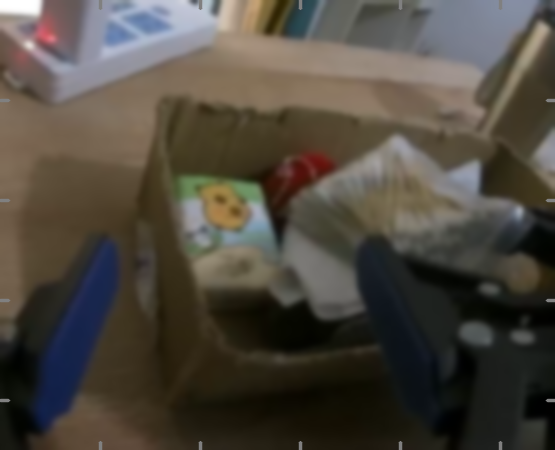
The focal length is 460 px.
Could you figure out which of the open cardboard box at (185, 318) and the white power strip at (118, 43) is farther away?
the white power strip

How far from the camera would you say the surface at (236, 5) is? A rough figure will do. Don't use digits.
thirty-nine inches

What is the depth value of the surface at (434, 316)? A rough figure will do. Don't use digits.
four inches

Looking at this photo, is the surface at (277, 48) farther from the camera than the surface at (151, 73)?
yep

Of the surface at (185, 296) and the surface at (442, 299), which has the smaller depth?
the surface at (442, 299)

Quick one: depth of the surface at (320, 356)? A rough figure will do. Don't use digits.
five inches

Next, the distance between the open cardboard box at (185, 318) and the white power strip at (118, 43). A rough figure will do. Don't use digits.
nine inches

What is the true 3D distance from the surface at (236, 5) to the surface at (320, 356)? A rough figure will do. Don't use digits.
forty inches

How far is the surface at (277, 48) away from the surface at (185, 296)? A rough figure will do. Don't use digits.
fourteen inches

